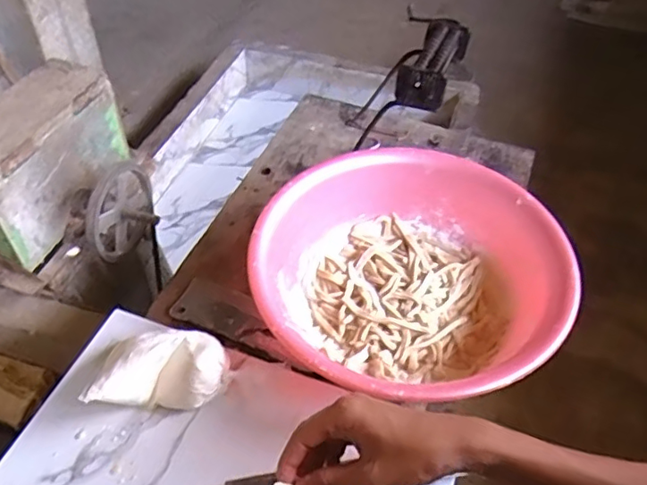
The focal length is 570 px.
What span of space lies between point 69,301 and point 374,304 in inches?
25.80

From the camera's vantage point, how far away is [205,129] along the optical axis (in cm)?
237.7

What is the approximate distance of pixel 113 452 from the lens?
0.67 metres

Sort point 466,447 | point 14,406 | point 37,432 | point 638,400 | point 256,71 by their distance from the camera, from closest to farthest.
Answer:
point 466,447, point 37,432, point 14,406, point 638,400, point 256,71

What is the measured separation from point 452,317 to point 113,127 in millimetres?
818

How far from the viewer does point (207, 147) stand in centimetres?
239.6

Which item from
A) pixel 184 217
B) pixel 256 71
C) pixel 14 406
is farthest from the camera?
pixel 256 71

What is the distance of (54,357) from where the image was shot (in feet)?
3.59

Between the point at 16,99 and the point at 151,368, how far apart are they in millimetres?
648

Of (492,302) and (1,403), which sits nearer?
(492,302)

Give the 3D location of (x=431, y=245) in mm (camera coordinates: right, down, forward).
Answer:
(173, 4, 911)

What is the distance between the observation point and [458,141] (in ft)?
3.67

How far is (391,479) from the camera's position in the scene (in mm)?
409

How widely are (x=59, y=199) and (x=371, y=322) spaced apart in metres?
0.68

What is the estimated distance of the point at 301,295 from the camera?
0.83 meters

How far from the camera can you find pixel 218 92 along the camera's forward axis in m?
2.46

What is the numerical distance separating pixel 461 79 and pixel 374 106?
1.46 metres

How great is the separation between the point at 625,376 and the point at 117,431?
1.60 meters

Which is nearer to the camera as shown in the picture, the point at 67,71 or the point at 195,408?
the point at 195,408

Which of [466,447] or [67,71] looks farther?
[67,71]

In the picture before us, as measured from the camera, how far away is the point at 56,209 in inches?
43.18

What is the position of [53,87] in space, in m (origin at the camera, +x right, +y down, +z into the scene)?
(-0.506, -0.292, 1.068)

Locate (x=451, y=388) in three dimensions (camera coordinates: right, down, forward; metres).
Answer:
(0.138, 0.157, 0.615)
